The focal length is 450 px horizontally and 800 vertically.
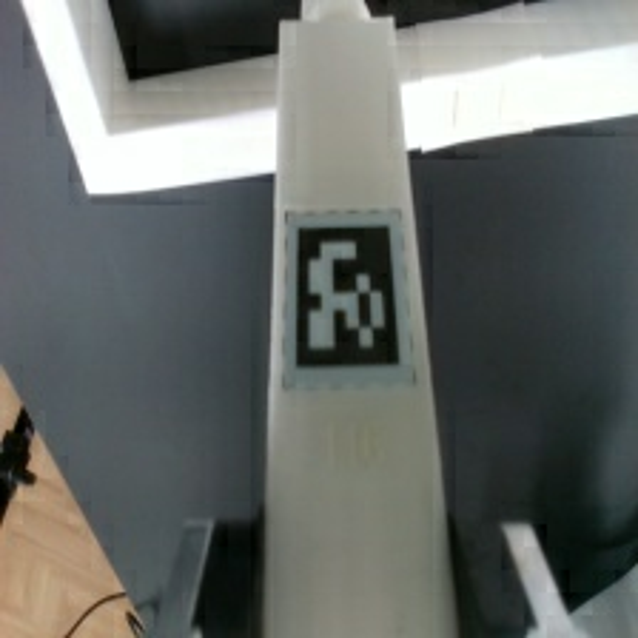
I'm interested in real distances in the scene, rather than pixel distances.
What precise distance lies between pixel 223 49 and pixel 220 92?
0.017m

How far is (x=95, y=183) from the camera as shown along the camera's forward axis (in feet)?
0.757

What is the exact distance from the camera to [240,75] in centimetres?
22.8

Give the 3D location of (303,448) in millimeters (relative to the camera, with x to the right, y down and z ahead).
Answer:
(-4, 13, 79)

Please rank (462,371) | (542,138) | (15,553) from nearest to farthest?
(542,138)
(462,371)
(15,553)

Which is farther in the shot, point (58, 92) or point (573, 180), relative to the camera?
point (573, 180)

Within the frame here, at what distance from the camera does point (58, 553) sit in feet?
7.124

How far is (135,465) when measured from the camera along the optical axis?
15.50 inches

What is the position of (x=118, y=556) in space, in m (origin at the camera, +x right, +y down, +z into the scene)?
(-0.210, 0.140, 0.463)

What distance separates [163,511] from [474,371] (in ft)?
0.944

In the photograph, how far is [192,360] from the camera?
33.3 centimetres

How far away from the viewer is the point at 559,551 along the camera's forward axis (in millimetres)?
413

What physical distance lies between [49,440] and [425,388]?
0.396 meters

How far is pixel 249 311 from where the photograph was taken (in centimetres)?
30.9

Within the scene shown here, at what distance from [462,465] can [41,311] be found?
32.5cm

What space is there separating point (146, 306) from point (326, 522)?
0.268m

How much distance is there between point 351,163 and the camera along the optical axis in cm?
9.8

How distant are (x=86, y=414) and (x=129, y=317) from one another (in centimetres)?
8.5

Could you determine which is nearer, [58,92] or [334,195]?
[334,195]

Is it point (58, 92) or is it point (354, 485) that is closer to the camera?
point (354, 485)

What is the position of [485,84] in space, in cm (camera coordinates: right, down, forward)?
(7.2, -5.7, 20.0)

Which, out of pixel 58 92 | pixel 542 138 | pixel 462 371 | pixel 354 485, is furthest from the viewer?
pixel 462 371

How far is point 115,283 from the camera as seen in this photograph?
1.002 ft
